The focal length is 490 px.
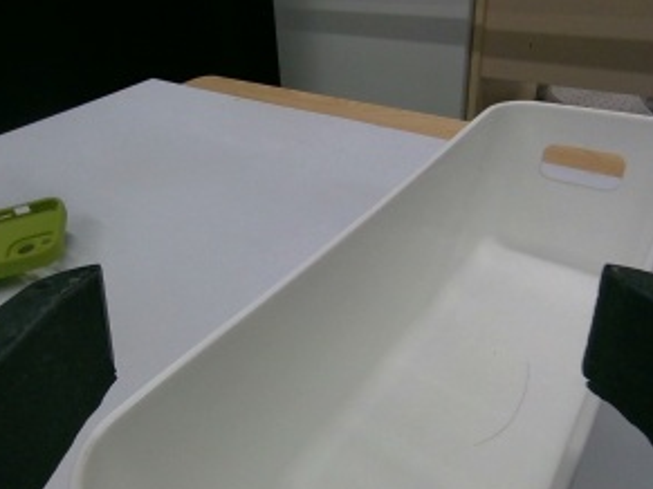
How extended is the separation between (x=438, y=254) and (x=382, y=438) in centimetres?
10.1

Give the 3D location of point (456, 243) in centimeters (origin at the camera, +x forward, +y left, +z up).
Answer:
(28.5, -7.5, 0.1)

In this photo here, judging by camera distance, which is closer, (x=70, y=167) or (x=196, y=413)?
(x=196, y=413)

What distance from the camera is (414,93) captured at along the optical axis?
5.248 feet

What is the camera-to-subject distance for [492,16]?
1402 millimetres

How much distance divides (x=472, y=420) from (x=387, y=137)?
31.7 centimetres

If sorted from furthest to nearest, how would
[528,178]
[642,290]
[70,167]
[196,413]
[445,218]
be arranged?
[70,167], [528,178], [445,218], [196,413], [642,290]

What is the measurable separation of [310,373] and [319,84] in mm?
1705

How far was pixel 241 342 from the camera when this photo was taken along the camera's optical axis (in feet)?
0.498

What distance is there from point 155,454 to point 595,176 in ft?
1.238

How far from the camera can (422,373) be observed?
0.243 m

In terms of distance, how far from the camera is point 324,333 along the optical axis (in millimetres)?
191

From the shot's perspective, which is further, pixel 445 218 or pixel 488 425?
pixel 445 218

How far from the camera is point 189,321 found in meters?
0.286

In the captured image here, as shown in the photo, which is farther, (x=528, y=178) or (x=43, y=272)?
(x=43, y=272)

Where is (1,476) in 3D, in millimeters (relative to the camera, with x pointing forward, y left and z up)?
(59, 41, -29)

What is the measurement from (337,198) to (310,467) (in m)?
0.230

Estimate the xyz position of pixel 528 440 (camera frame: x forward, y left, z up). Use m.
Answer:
(0.211, -0.086, -0.084)

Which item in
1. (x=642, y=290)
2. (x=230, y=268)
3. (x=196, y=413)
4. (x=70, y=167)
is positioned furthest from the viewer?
(x=70, y=167)

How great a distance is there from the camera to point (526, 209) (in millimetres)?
299

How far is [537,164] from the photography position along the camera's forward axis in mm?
284

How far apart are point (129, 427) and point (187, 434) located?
0.92 inches

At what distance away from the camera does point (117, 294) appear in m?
0.312
